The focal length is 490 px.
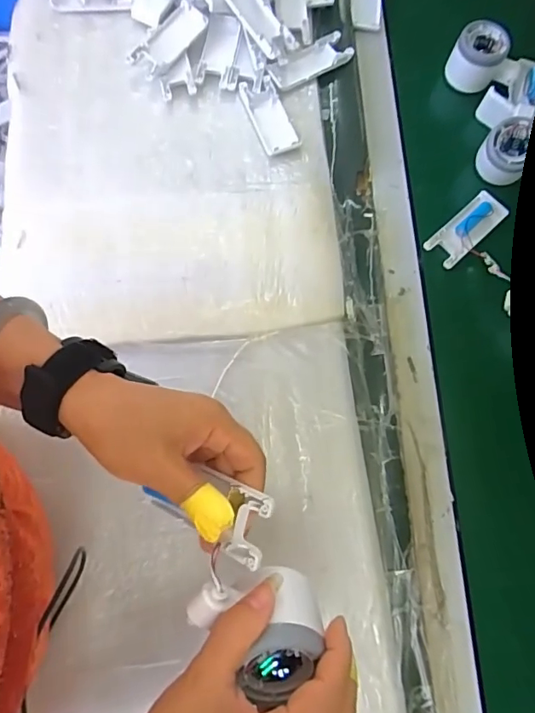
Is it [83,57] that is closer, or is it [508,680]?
[83,57]

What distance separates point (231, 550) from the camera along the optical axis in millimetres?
285

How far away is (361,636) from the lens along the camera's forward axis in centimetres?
42.7

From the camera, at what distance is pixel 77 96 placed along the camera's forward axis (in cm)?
57.8

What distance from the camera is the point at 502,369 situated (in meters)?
0.899

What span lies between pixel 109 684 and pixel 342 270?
1.451ft

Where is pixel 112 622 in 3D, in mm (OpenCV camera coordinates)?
(-135, 231, 429)

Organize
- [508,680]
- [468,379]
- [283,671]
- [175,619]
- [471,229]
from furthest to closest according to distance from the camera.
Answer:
[468,379] > [508,680] > [471,229] > [175,619] > [283,671]

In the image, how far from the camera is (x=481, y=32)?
1.961ft

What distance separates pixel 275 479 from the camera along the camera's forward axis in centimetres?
47.2

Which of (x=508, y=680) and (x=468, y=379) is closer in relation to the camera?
(x=508, y=680)

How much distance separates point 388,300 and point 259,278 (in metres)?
0.143

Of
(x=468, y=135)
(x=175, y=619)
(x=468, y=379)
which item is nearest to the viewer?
(x=175, y=619)

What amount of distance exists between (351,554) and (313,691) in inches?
8.45

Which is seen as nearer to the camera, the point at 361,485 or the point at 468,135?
the point at 361,485

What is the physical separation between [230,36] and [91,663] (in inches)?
27.18

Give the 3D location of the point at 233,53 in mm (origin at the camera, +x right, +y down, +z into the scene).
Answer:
(-41, -368, 598)

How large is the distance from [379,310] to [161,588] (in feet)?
1.138

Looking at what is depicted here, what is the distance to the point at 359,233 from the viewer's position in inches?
21.91

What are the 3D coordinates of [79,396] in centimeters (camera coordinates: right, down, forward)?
(-10.6, 2.3, 27.9)

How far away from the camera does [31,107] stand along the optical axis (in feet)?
1.861

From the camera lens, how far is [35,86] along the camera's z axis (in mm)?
573

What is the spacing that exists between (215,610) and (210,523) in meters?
0.049
